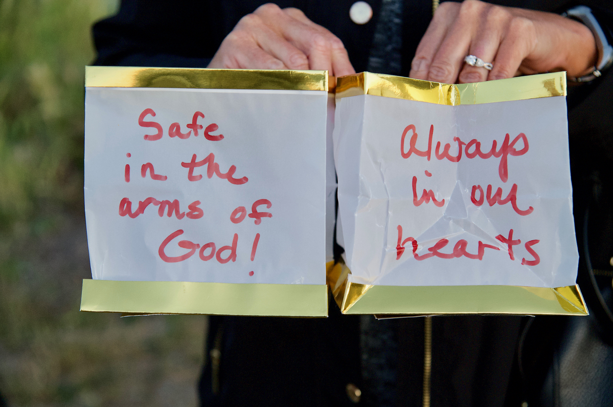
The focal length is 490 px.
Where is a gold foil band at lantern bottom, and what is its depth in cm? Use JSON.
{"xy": [451, 298], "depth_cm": 29.6}
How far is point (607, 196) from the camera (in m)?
0.435
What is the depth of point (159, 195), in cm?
29.7
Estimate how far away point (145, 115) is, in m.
0.294
